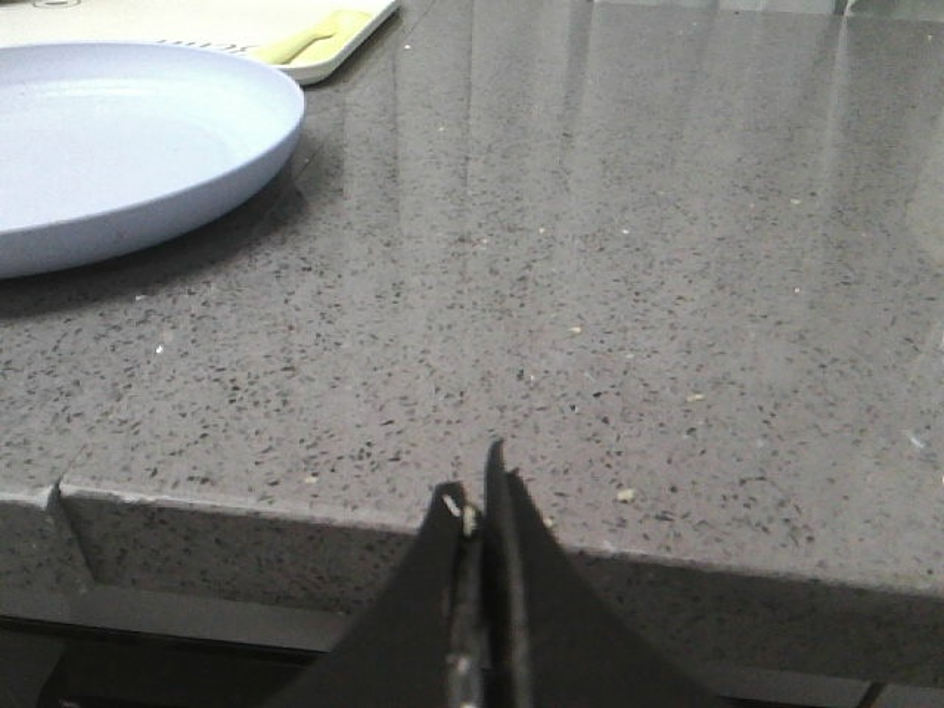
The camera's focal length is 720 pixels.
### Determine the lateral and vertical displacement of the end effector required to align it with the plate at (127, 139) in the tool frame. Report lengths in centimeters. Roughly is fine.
17 left, 4 up

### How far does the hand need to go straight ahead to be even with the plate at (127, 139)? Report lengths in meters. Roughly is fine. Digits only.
0.27

